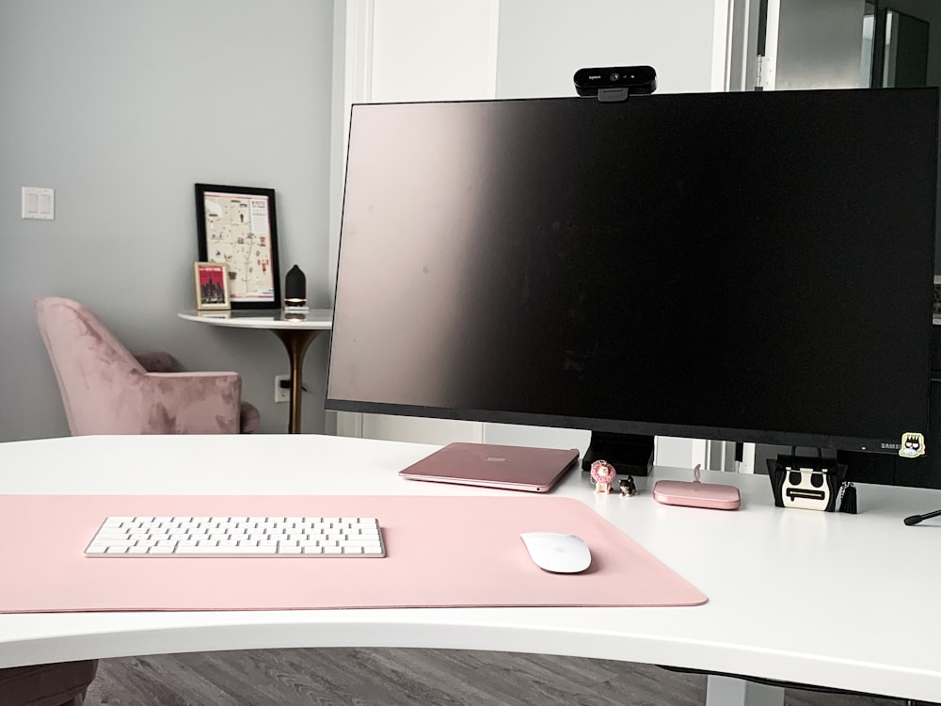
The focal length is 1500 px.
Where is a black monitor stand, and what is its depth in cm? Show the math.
Location: (620, 452)
Endpoints: (585, 451), (652, 456)
Size in the image = √((652 − 585)² + (456 − 451)²) = 67 px
Actual size ≈ 8.6 cm
Depth = focal length × actual size ÷ size in the image = 1500 × 8.6 ÷ 67 = 192.5 cm
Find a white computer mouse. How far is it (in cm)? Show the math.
Location: (557, 552)
Endpoints: (520, 537), (590, 561)
Size in the image = √((590 − 520)² + (561 − 537)²) = 74 px
Actual size ≈ 7.5 cm
Depth = focal length × actual size ÷ size in the image = 1500 × 7.5 ÷ 74 = 152.0 cm
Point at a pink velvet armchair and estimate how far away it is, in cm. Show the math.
Location: (134, 381)
Endpoints: (43, 340), (254, 430)
Size in the image = √((254 − 43)² + (430 − 340)²) = 229 px
Actual size ≈ 54.9 cm
Depth = focal length × actual size ÷ size in the image = 1500 × 54.9 ÷ 229 = 359.6 cm
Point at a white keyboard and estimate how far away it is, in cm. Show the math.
Location: (237, 537)
Endpoints: (90, 542), (381, 537)
Size in the image = √((381 − 90)² + (542 − 537)²) = 291 px
Actual size ≈ 30.4 cm
Depth = focal length × actual size ÷ size in the image = 1500 × 30.4 ÷ 291 = 156.7 cm
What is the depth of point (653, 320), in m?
1.802
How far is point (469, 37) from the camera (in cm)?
412.8
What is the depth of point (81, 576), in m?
1.470
